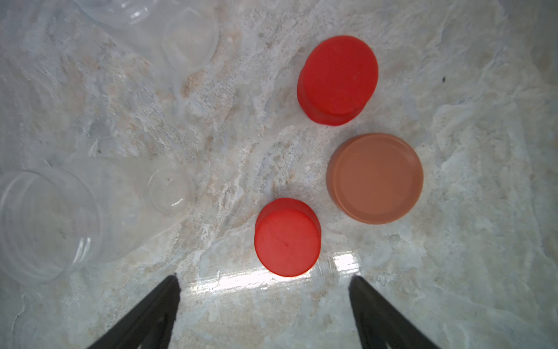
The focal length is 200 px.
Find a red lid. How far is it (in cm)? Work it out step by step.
Pixel: (287, 238)
Endpoints: (254, 236), (321, 239)
Apparent size = √((321 − 254)² + (239 − 236)²) = 67 px
Physical size ≈ 6.1 cm
Distance = focal length × physical size / apparent size = 200 × 6.1 / 67 = 18.2 cm
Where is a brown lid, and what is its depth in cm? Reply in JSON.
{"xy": [374, 178], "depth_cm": 18.4}
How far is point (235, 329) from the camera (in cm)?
23.3
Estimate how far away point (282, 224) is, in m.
0.179
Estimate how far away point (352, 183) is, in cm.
18.7
